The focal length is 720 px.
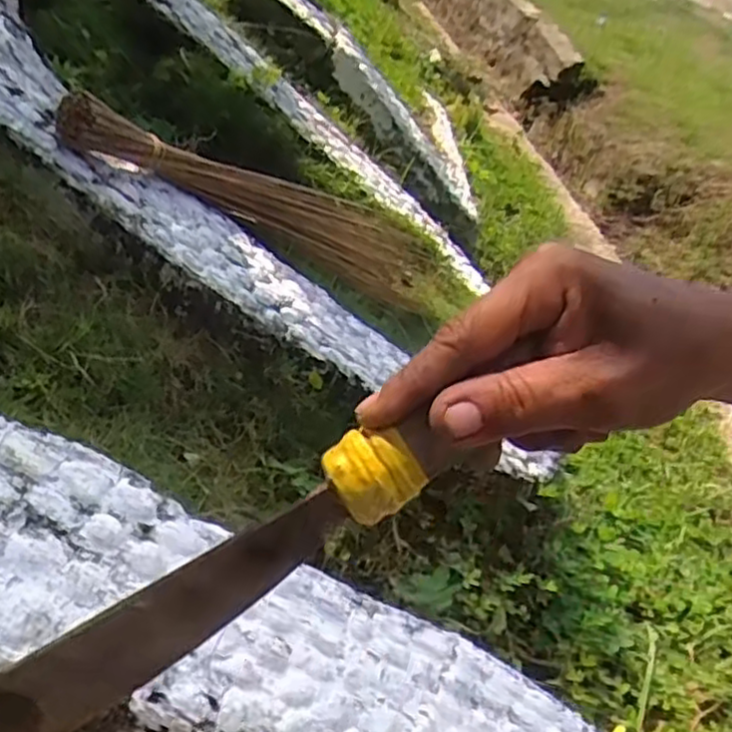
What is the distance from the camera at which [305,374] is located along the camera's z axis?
819 millimetres

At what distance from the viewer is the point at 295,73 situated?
1.52 metres

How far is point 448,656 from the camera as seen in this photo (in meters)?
0.64

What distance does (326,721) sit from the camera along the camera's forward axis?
20.21 inches

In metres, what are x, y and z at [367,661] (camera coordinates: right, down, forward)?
(0.001, 0.236, 0.576)

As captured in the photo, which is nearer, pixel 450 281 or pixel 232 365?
pixel 232 365

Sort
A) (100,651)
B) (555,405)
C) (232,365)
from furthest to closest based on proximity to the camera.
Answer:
1. (232,365)
2. (100,651)
3. (555,405)

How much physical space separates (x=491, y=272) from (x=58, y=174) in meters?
1.61

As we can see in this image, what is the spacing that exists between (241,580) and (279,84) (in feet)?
3.85

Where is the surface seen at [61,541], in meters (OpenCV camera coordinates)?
(-0.195, 0.112, 0.461)

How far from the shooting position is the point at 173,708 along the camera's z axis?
17.51 inches

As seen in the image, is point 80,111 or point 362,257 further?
point 362,257

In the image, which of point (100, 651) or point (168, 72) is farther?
point (168, 72)

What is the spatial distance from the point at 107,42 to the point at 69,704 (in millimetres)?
964

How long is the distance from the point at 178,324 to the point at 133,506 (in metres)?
0.29

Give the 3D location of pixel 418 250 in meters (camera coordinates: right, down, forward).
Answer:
(0.094, -0.206, 1.291)

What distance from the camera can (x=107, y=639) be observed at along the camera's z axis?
277mm

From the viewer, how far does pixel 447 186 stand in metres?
1.84

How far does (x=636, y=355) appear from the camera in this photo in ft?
0.78

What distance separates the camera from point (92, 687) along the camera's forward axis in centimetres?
29.4

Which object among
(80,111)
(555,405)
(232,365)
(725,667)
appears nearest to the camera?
(555,405)

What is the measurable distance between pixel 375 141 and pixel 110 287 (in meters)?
1.03

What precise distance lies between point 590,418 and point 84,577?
0.35 meters
